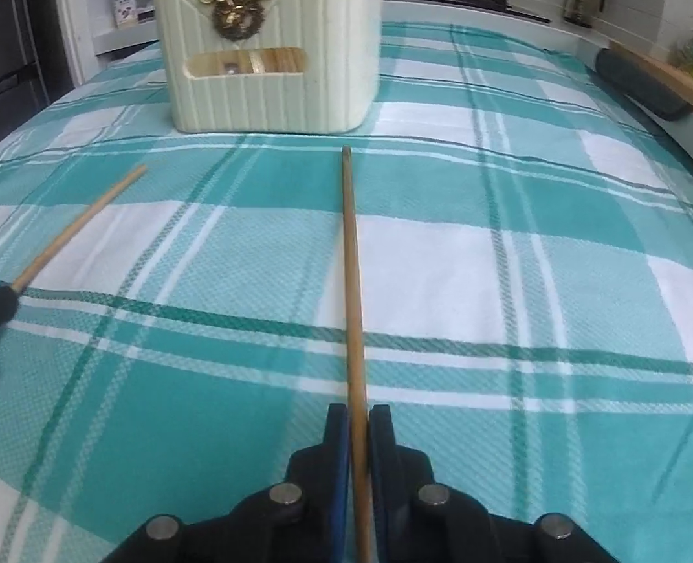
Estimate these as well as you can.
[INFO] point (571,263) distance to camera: 181 millimetres
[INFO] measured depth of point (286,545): 63 millimetres
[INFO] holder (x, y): (272,55)
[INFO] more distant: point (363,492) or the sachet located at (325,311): not visible
